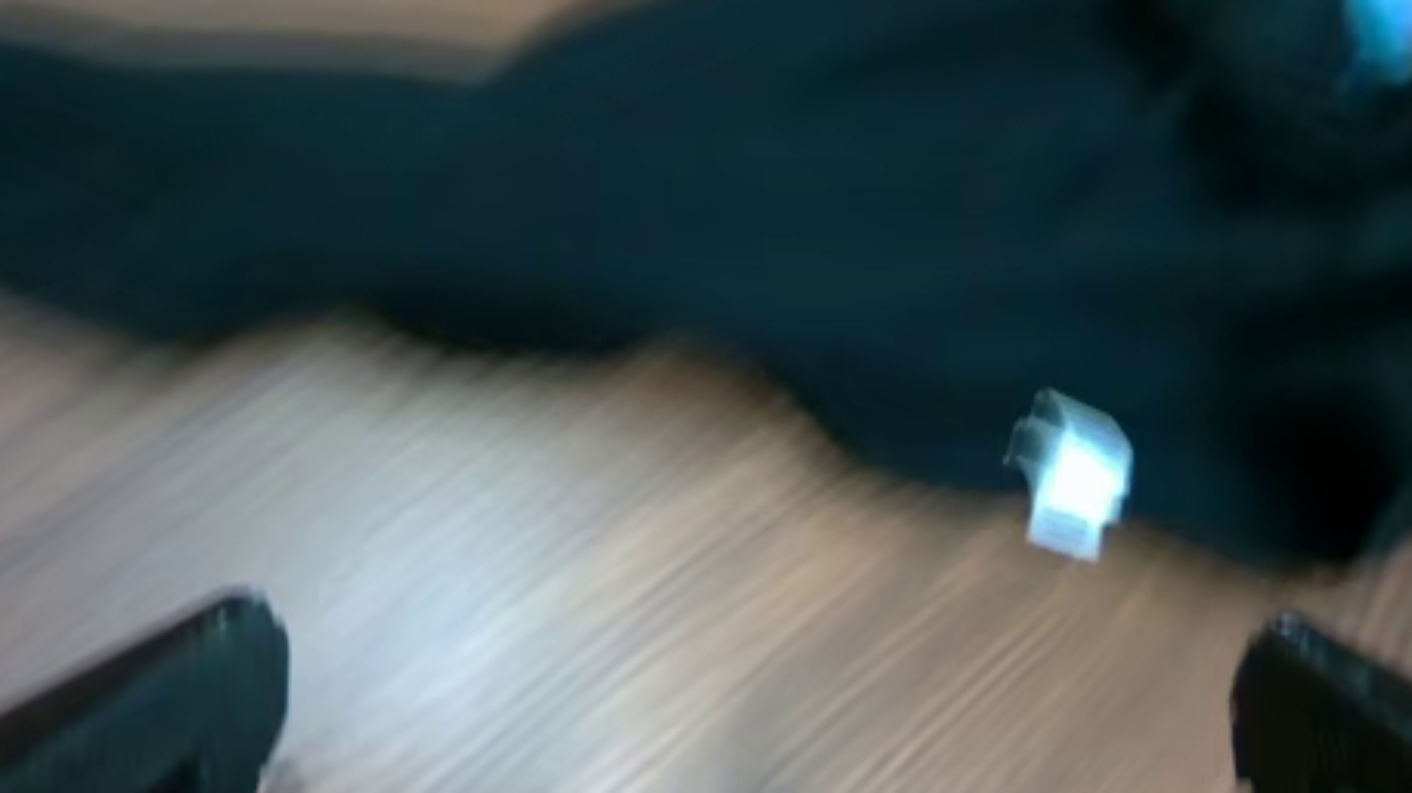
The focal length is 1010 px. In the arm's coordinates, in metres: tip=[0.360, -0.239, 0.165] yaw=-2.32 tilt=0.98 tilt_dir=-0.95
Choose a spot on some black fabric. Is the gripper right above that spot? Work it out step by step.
Black fabric: at (983, 159)
Spot straight below the gripper: (555, 758)
Error right in the image ≈ 0.130 m
Error up in the image ≈ 0.200 m
Image right, in the arm's axes = (cos(yaw), sin(yaw)) = (cos(-2.32), sin(-2.32)) = (-0.681, -0.732)
Image up, in the arm's axes = (-sin(yaw), cos(yaw)) = (0.732, -0.681)
Move = error right × image right + error up × image up = 0.130 × (-0.681, -0.732) + 0.200 × (0.732, -0.681) = (0.058, -0.231) m
New position = tip + move = (0.360, -0.239) + (0.058, -0.231) = (0.418, -0.470) m
Length of the move = √(0.058² + (-0.231)²) = 0.238 m
Lined up (within 0.02 m)? 0.238 ≥ 0.02, so no
